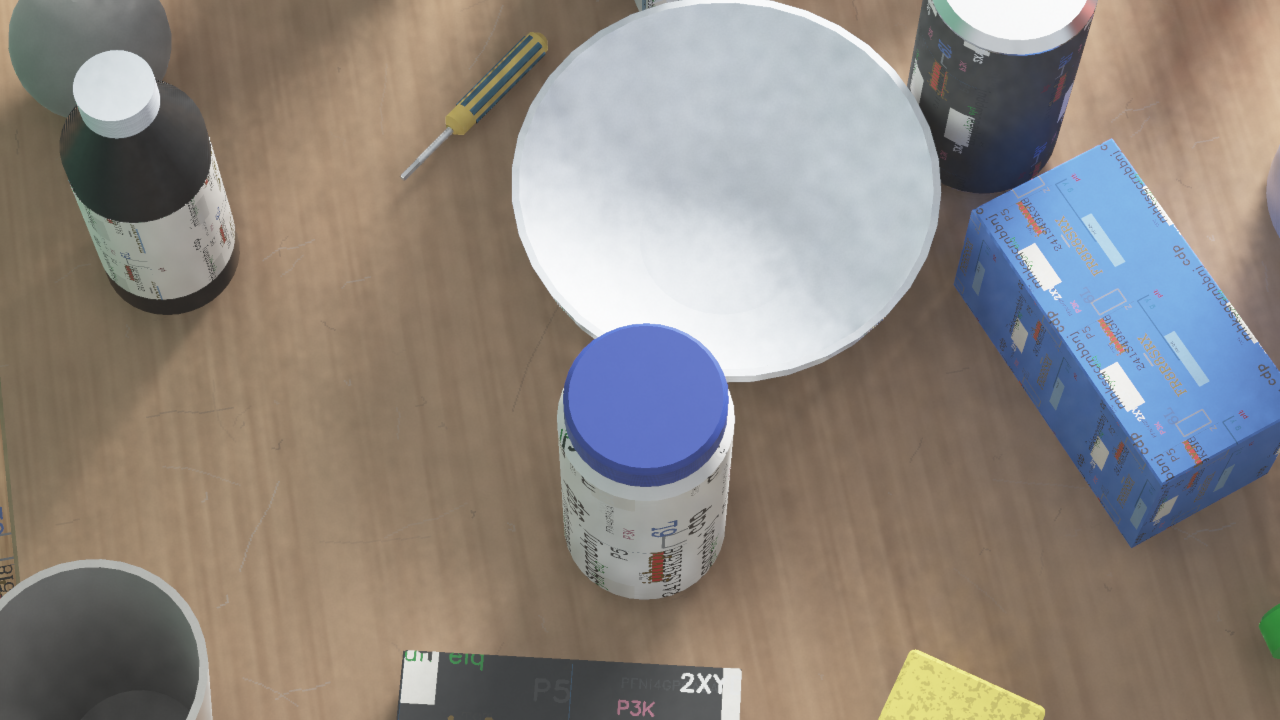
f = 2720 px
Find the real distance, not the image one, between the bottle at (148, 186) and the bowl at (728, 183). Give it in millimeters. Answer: 249 mm.
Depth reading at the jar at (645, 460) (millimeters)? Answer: 949 mm.
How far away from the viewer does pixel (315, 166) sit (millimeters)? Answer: 1145 mm.
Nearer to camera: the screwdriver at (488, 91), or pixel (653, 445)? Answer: Pixel (653, 445).
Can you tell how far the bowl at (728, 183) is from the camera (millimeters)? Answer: 1138 mm.
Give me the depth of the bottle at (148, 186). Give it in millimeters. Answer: 1025 mm.
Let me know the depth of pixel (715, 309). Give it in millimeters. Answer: 1114 mm.
